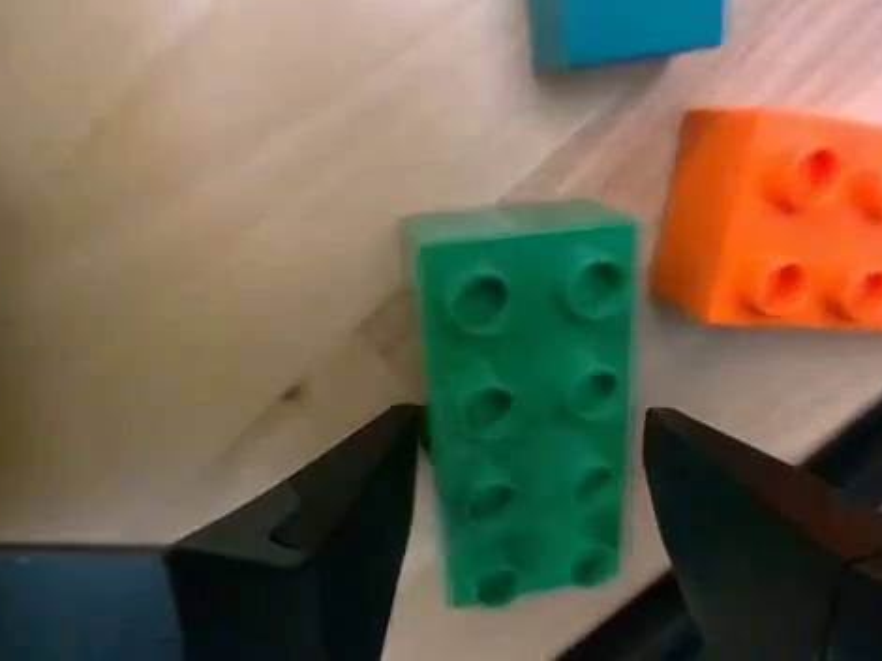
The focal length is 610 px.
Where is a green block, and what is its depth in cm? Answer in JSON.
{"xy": [535, 408], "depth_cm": 9.3}
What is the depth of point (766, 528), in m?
0.068
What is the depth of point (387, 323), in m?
0.102
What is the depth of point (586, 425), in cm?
9.6
